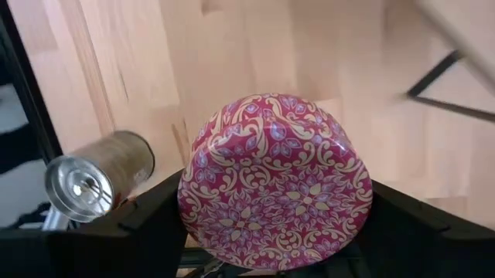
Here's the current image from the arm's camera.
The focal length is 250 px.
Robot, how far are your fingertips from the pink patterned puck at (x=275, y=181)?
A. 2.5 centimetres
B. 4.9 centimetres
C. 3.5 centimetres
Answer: C.
